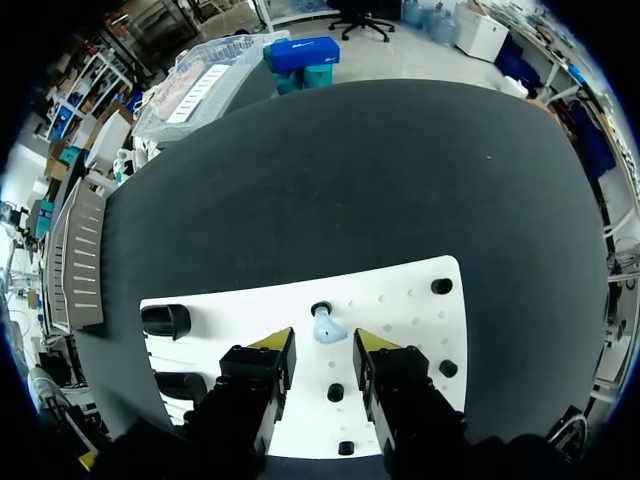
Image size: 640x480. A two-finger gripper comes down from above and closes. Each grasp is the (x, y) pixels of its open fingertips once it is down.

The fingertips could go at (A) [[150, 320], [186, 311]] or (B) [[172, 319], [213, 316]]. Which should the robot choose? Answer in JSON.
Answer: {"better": "B", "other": "finger_hits_object"}

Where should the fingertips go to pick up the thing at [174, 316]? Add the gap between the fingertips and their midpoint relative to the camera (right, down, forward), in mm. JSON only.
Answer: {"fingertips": [[173, 286], [207, 353]], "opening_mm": 63, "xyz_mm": [-109, 54, 137]}

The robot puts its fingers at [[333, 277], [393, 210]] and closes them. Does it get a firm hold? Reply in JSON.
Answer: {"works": false, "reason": "misses"}

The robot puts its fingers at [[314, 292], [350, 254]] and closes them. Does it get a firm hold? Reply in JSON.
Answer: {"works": false, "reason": "misses"}

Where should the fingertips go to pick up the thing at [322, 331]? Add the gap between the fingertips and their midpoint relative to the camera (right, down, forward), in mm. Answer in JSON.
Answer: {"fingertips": [[311, 342], [350, 303]], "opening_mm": 36, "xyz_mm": [4, 45, 125]}

